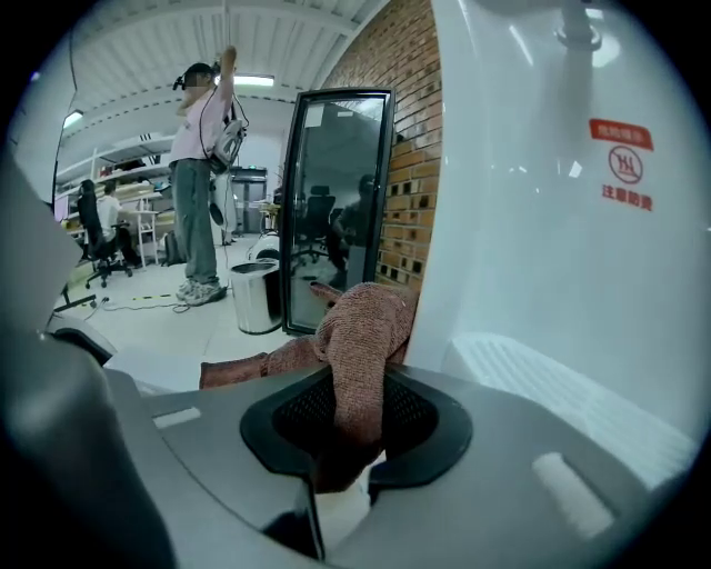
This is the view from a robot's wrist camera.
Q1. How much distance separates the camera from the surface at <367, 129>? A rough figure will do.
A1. 0.47 m

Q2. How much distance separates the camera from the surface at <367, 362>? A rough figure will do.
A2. 0.08 m

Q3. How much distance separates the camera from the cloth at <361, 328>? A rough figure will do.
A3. 0.09 m

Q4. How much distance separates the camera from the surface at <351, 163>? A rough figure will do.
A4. 0.52 m

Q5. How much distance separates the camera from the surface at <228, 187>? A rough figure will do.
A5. 0.83 m

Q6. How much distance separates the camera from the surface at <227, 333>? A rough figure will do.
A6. 0.67 m

